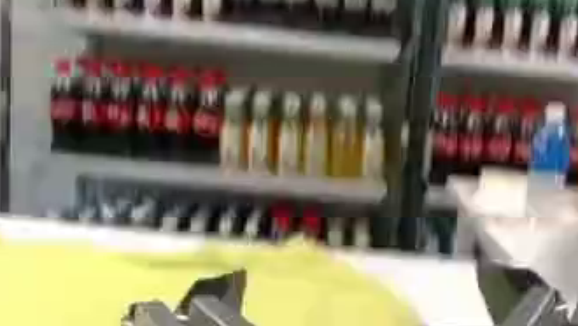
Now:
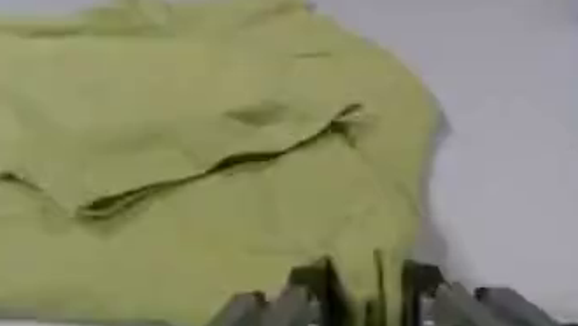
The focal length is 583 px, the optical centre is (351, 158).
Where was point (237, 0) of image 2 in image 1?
[267, 266]
